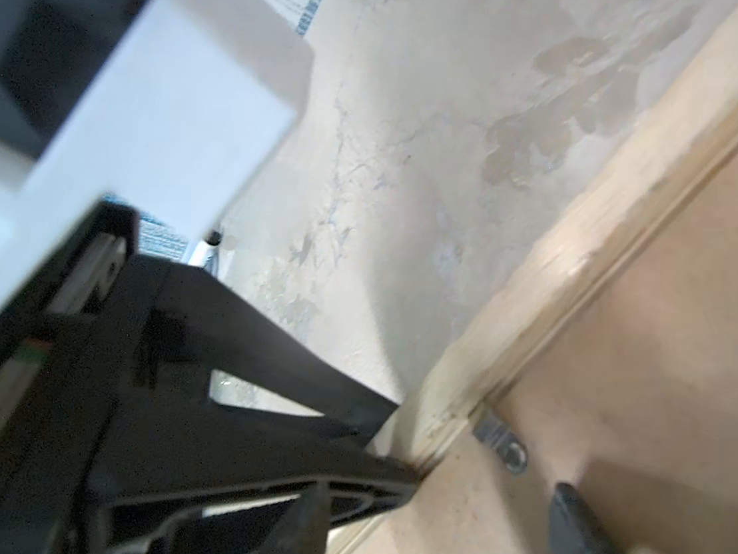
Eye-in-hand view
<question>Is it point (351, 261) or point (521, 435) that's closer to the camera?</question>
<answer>Point (521, 435)</answer>
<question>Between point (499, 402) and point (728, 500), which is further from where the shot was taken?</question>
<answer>Point (499, 402)</answer>
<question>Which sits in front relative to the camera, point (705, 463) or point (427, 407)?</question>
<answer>Point (705, 463)</answer>
